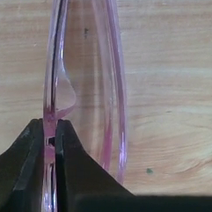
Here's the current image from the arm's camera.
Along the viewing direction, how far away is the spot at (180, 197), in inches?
1.4 inches

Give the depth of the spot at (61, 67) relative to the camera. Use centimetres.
15.7 centimetres

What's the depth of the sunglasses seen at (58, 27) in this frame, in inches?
5.9 inches

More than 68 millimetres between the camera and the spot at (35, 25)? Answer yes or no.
yes

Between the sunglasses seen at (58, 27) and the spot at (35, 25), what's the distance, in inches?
0.4 inches

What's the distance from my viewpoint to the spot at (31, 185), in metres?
0.085 metres

